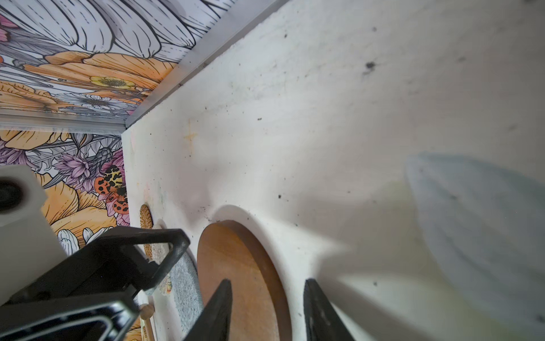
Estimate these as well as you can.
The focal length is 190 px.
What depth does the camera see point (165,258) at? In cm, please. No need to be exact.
Approx. 17 centimeters
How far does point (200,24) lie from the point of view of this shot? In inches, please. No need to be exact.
Approx. 7 inches
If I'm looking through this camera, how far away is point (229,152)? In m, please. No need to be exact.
Approx. 0.15 meters
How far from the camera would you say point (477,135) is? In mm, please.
Approx. 54 millimeters
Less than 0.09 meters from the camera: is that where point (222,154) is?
No
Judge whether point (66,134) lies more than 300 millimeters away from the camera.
Yes
